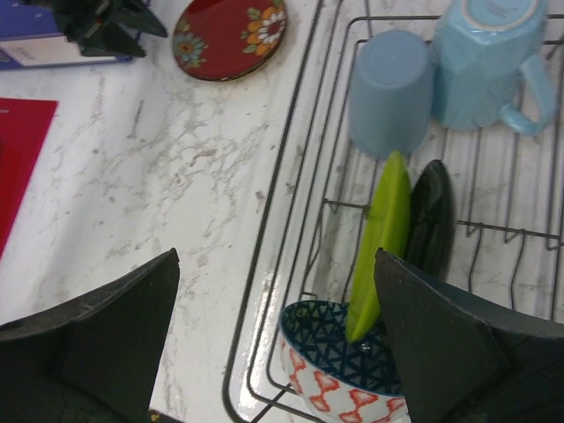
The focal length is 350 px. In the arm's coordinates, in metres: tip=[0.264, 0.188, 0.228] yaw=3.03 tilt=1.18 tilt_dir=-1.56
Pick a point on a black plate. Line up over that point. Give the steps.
Black plate: pixel (432, 220)
Going straight down, the gripper lands at: (337, 292)
Error right in the image: about 0.079 m
Error up in the image: about 0.037 m
Image right, in the arm's axes = (cos(yaw), sin(yaw)) = (cos(3.03), sin(3.03)) = (-0.994, 0.111)
Image up, in the arm's axes = (-sin(yaw), cos(yaw)) = (-0.111, -0.994)
Move = error right * image right + error up * image up = 0.079 * (-0.994, 0.111) + 0.037 * (-0.111, -0.994) = (-0.083, -0.028) m
Goal = tip + move = (0.264, 0.188) + (-0.083, -0.028) = (0.181, 0.160) m
Distance to move = sqrt((-0.083)^2 + (-0.028)^2) = 0.088 m
Lined up before the move (within 0.02 m)? 0.088 >= 0.02, so no
